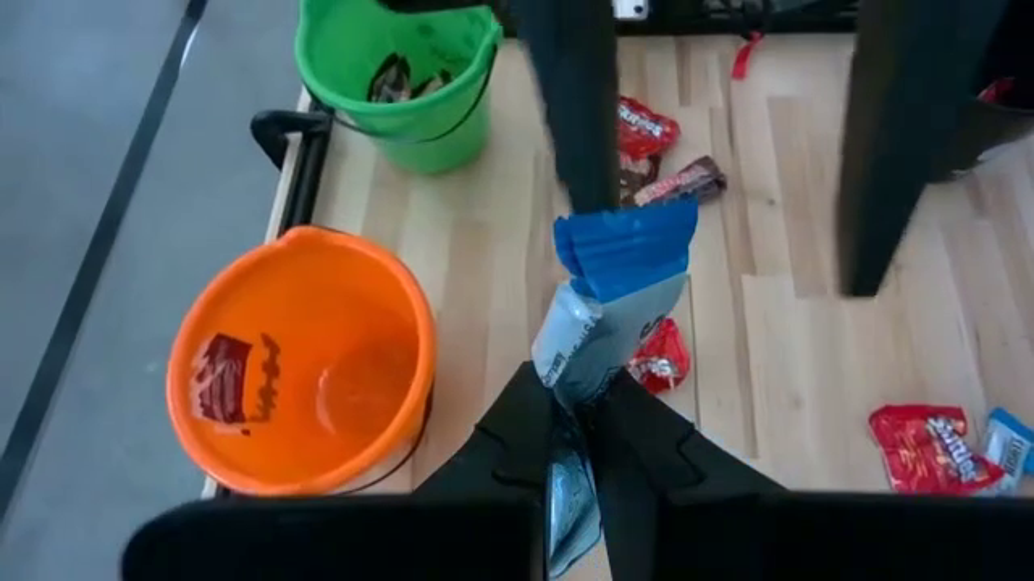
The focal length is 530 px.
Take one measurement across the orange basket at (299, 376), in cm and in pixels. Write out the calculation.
Real size ~ 16.8 cm
Opposite edges: (168, 361), (433, 361)
Apparent size = 433 - 168 = 265 px
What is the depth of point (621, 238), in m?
0.084
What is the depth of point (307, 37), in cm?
41.7
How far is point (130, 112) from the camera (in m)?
1.676
